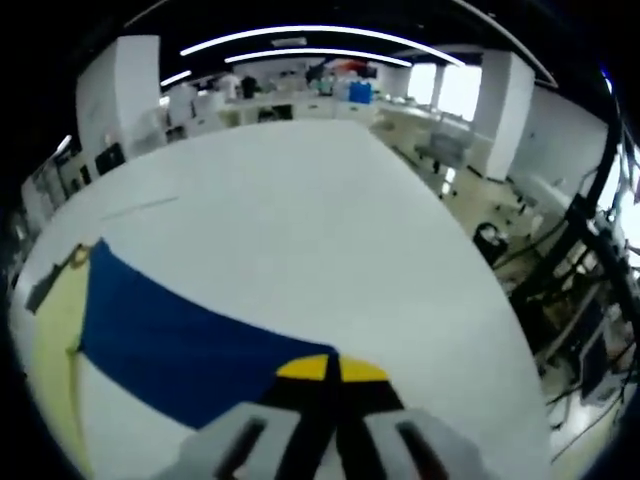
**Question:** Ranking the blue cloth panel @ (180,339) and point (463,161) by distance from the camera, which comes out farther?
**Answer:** point (463,161)

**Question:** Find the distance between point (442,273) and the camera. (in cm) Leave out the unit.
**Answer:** 20.1

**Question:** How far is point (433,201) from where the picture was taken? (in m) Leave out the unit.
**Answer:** 0.306

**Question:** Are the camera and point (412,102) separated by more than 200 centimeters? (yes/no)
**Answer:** Yes.

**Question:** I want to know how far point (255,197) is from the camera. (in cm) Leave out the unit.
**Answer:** 28.7

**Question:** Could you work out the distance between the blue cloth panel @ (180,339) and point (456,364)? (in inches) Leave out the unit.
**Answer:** 8.8

